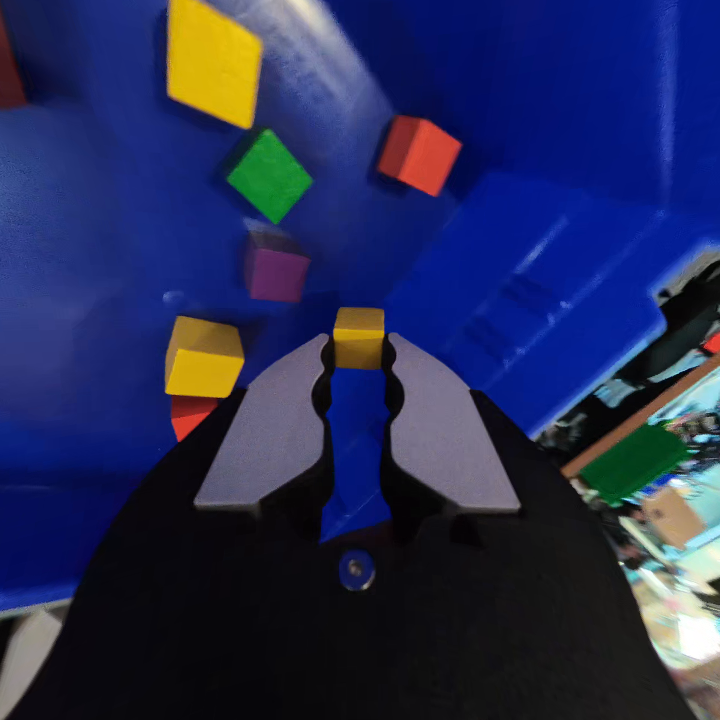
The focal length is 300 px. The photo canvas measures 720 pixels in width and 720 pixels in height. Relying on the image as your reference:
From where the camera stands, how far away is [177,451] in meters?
0.07

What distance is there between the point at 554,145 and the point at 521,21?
4.3 centimetres

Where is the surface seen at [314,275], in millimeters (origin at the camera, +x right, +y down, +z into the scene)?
(-23, -42, 149)

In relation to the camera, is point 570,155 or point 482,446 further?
point 570,155

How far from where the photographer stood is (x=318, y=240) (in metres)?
0.14

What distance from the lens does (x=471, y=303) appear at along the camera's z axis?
144mm

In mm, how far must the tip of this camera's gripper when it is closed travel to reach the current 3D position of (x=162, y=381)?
100

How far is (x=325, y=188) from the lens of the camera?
12.7cm

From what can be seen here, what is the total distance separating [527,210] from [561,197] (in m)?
0.01

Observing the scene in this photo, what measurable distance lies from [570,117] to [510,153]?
0.122 feet

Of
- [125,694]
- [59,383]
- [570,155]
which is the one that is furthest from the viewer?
[59,383]

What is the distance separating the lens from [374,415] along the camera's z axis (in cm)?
16.4

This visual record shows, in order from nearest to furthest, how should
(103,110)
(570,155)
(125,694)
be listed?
(125,694) → (103,110) → (570,155)

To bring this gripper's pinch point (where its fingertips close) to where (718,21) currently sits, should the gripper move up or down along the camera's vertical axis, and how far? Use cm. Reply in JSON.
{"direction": "up", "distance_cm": 5.5}

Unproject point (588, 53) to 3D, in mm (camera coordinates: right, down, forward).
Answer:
(58, -78, 77)

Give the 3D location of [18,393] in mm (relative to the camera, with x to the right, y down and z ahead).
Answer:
(-142, 14, 126)

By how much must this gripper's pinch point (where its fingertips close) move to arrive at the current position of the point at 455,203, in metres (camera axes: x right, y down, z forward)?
(0.050, -0.072, 0.014)

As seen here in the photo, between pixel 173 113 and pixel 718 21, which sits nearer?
pixel 718 21

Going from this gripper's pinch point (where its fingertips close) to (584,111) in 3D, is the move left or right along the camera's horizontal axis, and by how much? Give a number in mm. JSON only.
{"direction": "right", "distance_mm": 69}

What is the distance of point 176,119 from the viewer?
0.313 ft

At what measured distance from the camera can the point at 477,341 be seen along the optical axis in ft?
0.45

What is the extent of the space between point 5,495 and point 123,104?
0.19m

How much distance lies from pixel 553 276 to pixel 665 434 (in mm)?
1224

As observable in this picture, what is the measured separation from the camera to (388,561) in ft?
0.16

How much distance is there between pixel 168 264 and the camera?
120 millimetres

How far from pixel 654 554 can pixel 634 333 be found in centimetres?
361.2

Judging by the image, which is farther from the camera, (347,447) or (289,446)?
(347,447)
